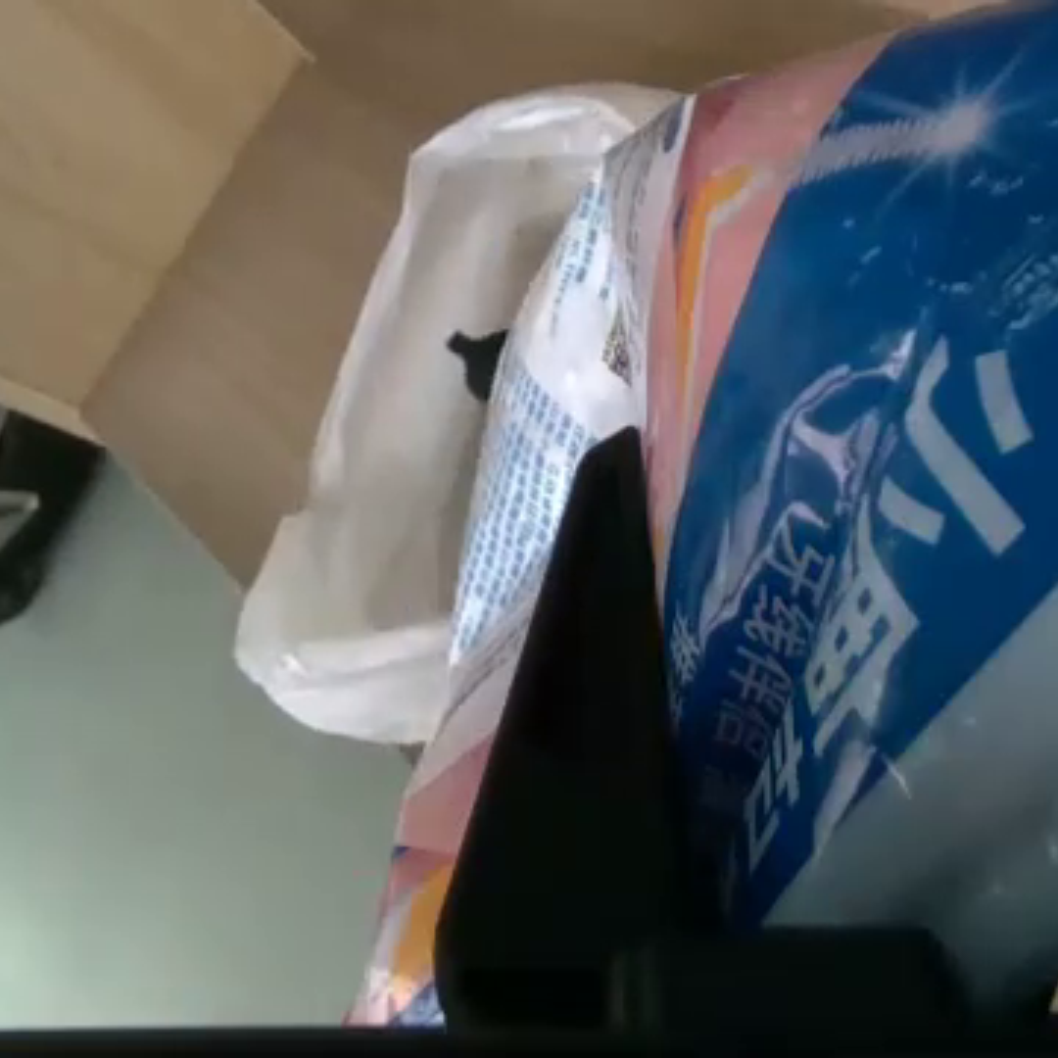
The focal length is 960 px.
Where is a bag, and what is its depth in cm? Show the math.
Position in the image: (342, 645)
Opposite edges: (317, 728), (552, 91)
Apparent span = √((552 - 317)² + (728 - 91)²) = 679 px
Real span ≈ 31.5 cm
Depth = focal length × real span / apparent span = 960 × 31.5 / 679 = 44.5 cm
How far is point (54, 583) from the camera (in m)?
1.906
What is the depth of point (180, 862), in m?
1.556
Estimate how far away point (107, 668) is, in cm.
176.4
